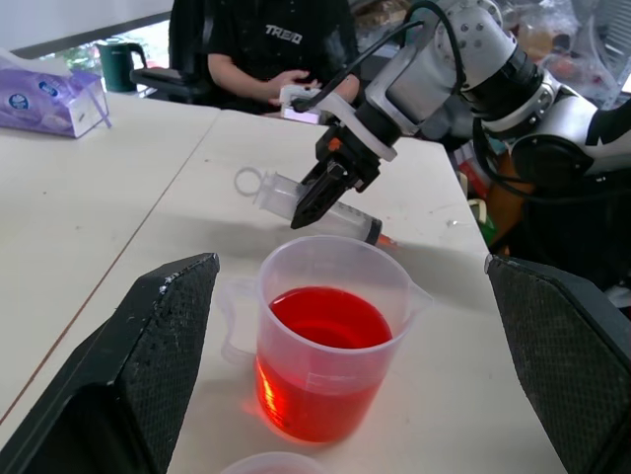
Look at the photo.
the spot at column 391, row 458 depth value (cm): 25
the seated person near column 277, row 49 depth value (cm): 103
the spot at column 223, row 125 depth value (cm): 60
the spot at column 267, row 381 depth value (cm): 23
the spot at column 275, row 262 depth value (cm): 25
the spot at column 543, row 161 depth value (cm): 33
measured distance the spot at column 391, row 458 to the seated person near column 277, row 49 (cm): 103
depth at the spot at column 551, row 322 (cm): 7
